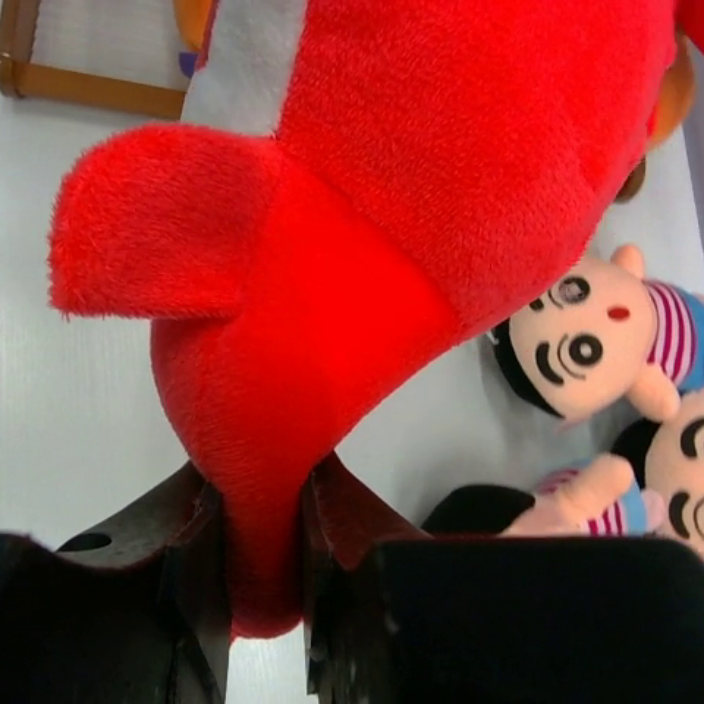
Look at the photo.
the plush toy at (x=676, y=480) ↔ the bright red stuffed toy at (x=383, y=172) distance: 40.4cm
